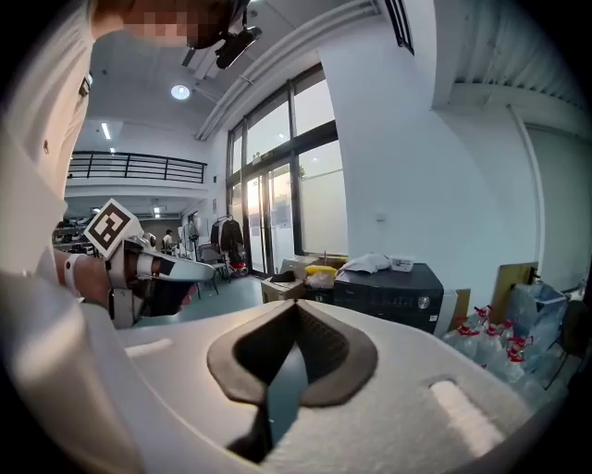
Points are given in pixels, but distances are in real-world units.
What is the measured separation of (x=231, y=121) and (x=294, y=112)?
253.8cm

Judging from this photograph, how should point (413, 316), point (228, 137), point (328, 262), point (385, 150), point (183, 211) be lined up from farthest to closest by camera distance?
1. point (183, 211)
2. point (228, 137)
3. point (328, 262)
4. point (385, 150)
5. point (413, 316)

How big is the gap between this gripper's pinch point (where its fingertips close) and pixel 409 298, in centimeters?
72.9

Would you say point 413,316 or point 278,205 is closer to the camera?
point 413,316

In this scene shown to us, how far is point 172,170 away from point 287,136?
3900 mm

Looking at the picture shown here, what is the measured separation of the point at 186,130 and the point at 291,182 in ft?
15.677

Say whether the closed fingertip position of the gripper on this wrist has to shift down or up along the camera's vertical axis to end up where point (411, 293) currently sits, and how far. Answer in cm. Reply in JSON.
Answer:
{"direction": "down", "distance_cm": 23.3}

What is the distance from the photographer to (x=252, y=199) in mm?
3083

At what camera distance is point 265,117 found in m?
2.819

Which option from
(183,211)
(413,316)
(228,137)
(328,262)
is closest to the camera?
(413,316)

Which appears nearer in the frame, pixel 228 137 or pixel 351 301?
pixel 351 301

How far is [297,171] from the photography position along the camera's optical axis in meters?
2.293

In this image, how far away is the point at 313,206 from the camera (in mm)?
2201

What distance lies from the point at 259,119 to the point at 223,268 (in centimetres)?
382.1

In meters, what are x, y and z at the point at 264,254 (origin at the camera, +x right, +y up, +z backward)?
(-0.679, -0.441, -2.874)

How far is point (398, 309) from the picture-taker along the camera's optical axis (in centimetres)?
54.7

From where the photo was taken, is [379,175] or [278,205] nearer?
[379,175]

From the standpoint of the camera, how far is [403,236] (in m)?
1.196

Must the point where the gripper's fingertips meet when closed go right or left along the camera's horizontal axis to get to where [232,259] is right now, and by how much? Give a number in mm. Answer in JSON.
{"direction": "left", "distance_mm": 1381}

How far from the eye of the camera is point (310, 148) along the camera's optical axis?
215.2cm

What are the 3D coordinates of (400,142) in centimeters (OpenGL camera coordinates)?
(107.7, 94.7, -109.9)

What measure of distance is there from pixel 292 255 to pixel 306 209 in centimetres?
84.8

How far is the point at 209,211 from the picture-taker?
407.1cm

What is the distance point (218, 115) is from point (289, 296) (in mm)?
5121

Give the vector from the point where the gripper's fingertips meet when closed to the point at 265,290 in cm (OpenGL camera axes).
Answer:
(-37.2, -65.7, -153.8)

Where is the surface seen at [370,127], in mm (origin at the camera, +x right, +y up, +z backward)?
(844, 1207, -1255)

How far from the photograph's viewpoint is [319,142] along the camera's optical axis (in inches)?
78.76
